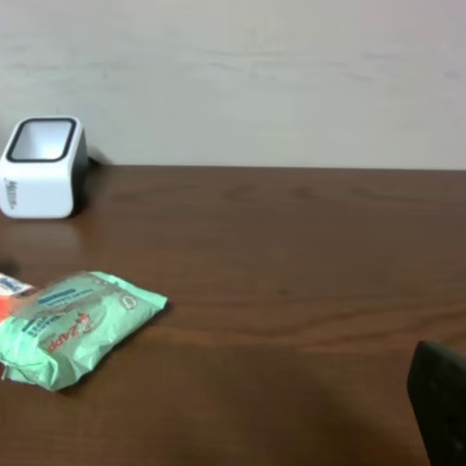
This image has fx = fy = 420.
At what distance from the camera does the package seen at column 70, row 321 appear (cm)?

~29.8 cm

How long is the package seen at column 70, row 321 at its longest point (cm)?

~11.1 cm

